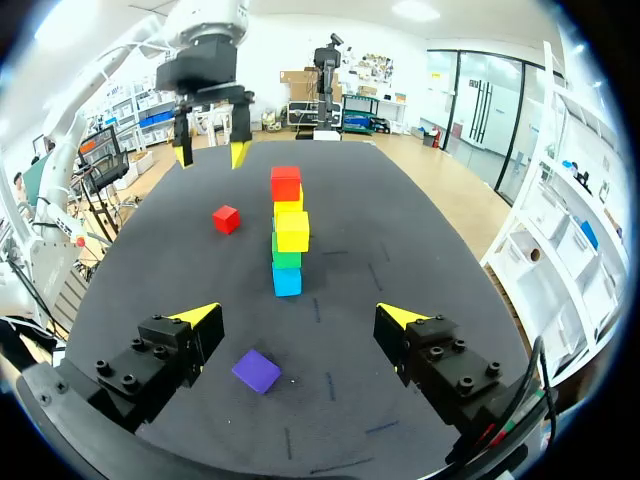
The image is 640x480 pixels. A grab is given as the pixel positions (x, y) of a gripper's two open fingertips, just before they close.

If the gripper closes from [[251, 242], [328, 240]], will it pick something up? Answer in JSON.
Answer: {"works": true}

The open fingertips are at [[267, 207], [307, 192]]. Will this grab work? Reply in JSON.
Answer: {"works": true}

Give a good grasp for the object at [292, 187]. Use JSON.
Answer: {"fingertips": [[260, 207], [315, 204]]}

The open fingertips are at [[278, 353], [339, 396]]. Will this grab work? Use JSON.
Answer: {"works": false, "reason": "slips"}

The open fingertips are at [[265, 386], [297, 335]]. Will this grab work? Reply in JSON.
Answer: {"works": false, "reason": "finger_hits_object"}

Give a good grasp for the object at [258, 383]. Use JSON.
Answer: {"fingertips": [[239, 357], [284, 392]]}

